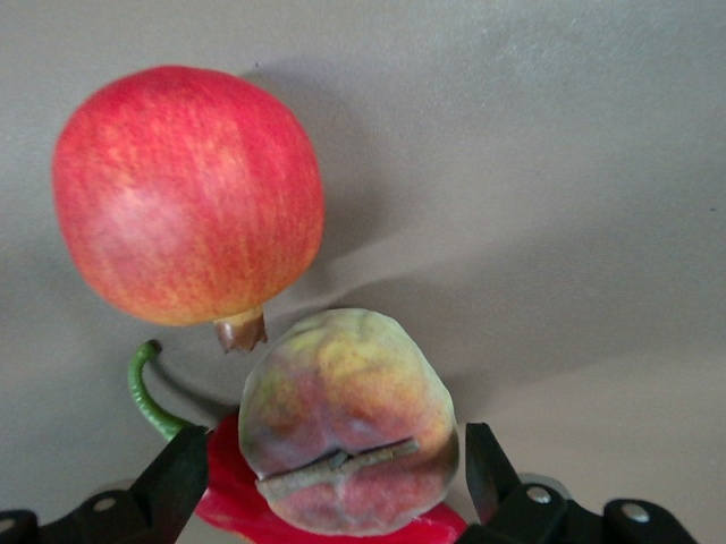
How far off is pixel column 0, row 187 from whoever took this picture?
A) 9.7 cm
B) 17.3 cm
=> B
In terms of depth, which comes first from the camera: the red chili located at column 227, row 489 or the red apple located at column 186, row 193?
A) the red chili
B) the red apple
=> B
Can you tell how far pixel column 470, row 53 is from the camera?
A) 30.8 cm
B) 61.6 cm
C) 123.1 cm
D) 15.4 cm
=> D
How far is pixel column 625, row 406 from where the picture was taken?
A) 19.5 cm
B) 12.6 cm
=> A
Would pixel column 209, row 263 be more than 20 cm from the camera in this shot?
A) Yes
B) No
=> B
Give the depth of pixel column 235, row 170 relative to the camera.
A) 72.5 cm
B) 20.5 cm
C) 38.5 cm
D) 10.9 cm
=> D
